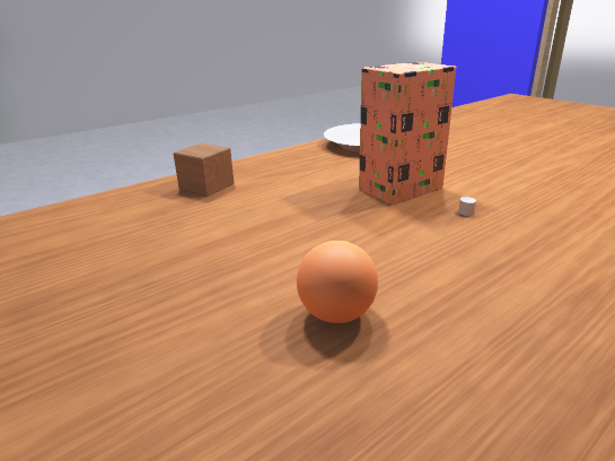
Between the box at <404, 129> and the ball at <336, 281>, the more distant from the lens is the box.
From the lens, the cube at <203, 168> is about 604 mm away.
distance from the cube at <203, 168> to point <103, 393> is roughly 350 mm
